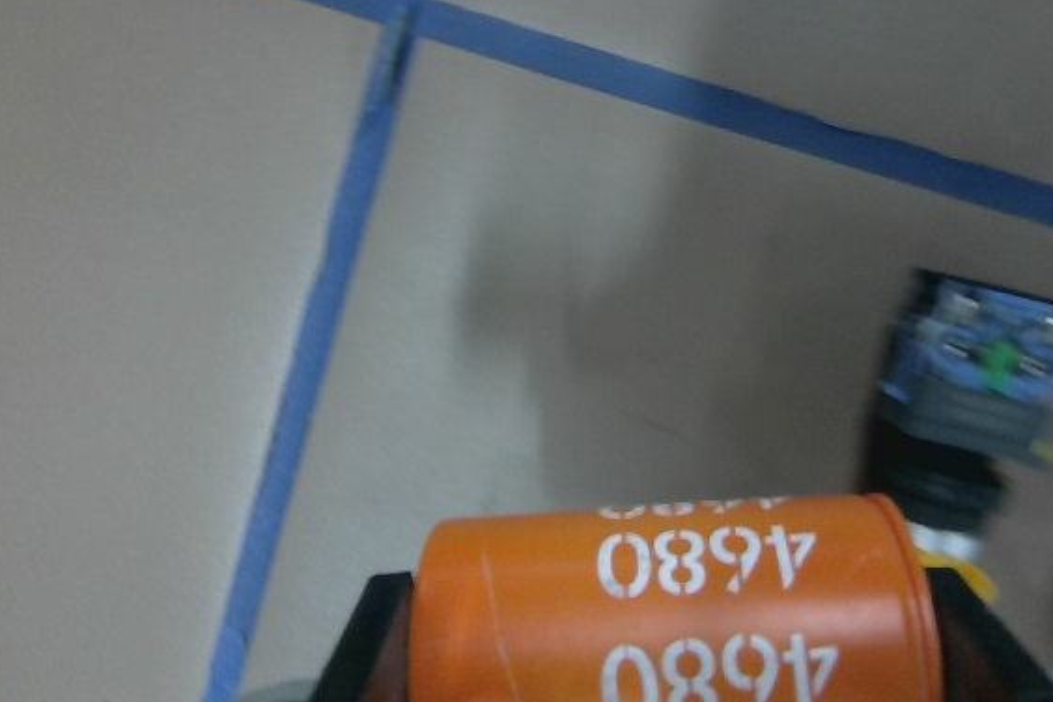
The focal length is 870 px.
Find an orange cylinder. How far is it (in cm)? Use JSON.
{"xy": [736, 613], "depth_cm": 12.9}
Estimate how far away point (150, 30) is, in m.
0.223
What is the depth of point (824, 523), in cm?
14.0
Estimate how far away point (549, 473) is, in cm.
23.9
